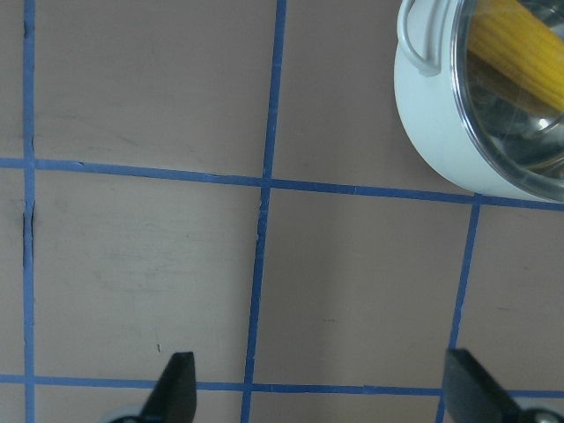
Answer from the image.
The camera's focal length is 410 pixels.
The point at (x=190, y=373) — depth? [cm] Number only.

13.9

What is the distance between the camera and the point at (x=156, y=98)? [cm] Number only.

41.0

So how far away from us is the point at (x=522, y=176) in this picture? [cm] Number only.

32.7

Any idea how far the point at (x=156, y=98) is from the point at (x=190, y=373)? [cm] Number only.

33.4

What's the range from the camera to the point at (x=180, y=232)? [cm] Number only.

43.5

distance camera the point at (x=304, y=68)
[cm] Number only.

41.9

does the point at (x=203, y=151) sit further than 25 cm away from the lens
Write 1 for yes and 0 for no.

1

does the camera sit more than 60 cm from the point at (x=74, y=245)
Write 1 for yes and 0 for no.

0

